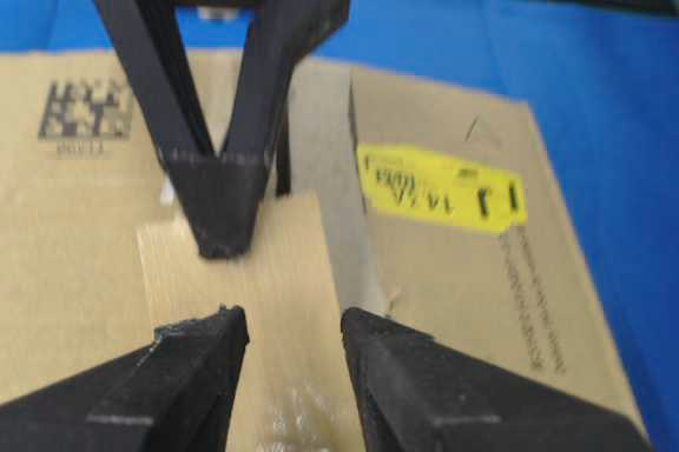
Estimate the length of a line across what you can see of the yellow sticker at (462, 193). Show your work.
True size ≈ 6.0 cm
Opposite edges: (359, 172), (525, 207)
Apparent size = √((525 − 359)² + (207 − 172)²) = 170 px
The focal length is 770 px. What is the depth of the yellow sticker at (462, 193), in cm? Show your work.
Depth = focal length × true size / apparent size = 770 × 6.0 / 170 = 27.2 cm
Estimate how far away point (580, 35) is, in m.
0.554
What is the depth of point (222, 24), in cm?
50.4
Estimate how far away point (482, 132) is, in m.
0.289
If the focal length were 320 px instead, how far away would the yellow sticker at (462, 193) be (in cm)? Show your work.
Depth = focal length × true size / apparent size = 320 × 6.0 / 170 = 11.3 cm
